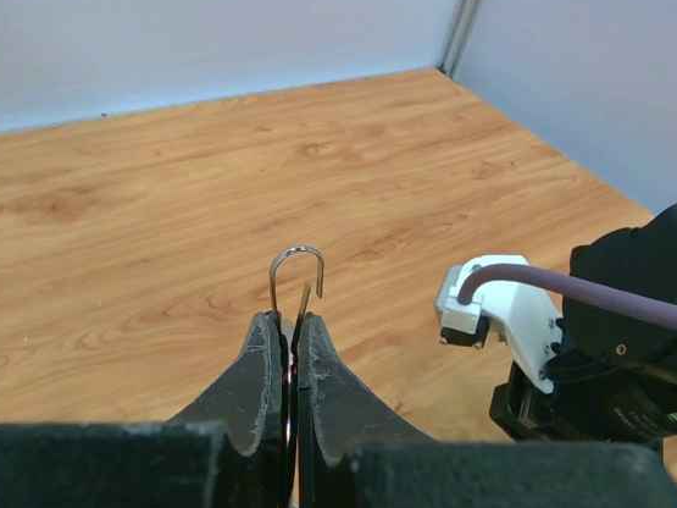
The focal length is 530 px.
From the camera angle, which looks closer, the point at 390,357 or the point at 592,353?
the point at 592,353

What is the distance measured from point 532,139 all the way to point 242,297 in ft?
1.829

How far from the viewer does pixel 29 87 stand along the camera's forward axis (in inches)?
23.34

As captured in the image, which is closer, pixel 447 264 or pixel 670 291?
pixel 670 291

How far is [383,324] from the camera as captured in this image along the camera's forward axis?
1.606 ft

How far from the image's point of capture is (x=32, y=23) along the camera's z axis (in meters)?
0.555

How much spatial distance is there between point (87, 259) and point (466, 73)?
2.526ft

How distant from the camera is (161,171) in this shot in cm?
59.0

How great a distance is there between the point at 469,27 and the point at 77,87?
2.181 ft

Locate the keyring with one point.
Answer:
(295, 249)

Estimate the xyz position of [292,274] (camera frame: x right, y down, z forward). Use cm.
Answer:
(-4.6, 2.0, 51.3)

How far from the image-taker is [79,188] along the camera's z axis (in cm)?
54.1

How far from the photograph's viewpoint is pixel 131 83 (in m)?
0.665

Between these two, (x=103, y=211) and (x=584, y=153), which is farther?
(x=584, y=153)

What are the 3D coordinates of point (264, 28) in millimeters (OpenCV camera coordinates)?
(-105, -314, 733)

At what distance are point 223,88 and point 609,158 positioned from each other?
58.0 centimetres

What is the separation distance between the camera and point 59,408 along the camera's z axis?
0.365m

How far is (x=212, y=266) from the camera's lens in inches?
19.58
